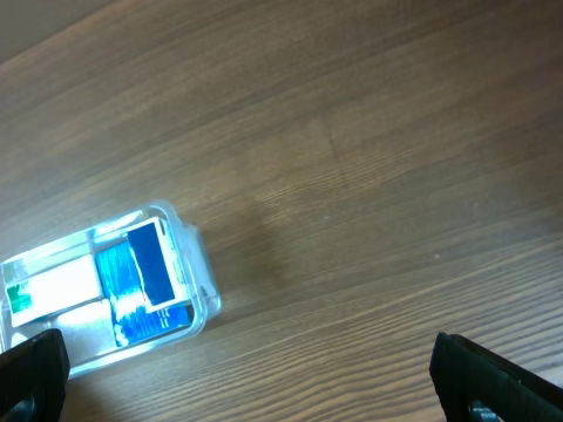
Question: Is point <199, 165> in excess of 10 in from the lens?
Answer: Yes.

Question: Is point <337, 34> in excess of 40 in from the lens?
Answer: No.

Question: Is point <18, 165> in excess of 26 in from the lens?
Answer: No.

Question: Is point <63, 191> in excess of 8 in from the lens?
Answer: Yes.

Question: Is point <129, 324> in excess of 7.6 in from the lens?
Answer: Yes.

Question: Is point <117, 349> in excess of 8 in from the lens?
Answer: Yes.

